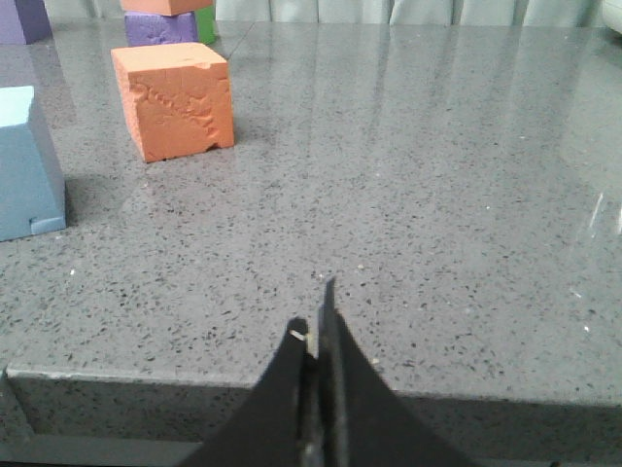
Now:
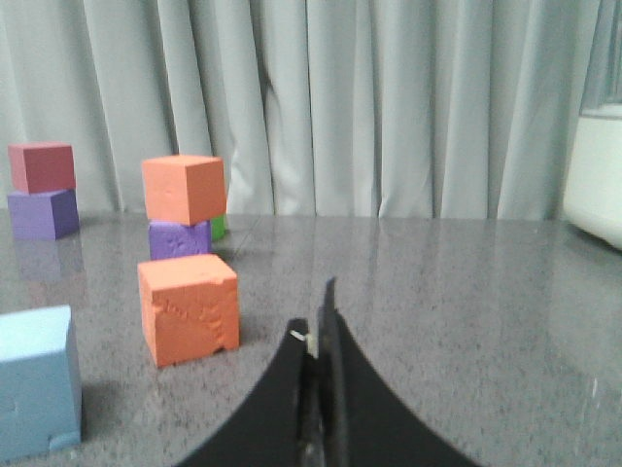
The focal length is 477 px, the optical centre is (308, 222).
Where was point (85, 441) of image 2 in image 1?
[70, 225]
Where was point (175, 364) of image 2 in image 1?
[165, 159]
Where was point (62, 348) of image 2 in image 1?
[24, 124]
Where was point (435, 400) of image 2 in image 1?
[447, 192]
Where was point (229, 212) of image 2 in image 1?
[219, 18]
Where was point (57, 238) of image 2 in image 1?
[28, 43]
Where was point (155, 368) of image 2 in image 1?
[144, 163]
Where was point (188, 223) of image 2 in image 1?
[169, 13]
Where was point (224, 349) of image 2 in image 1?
[219, 147]
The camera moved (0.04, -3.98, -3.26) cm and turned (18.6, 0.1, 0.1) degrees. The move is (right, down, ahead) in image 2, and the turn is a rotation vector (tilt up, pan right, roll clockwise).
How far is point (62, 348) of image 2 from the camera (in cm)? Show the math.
Match in image 1: (24, 124)
Lens distortion: small
Corrected for the turn = (24, 124) rotated by (-18.6, -0.1, -0.1) degrees = (27, 281)
Parallax in y = 281 − 348 = -67 px
Pixels from centre = 281 − 222 = 59 px
Depth = (focal length × move down − pixels from centre × move ahead) ÷ parallax = (477 × (-3.98) − 59 × (-3.26)) ÷ (-67) = (-1898.46 − (-192.34)) ÷ (-67) = -1706.12 ÷ (-67) = 25.5 cm
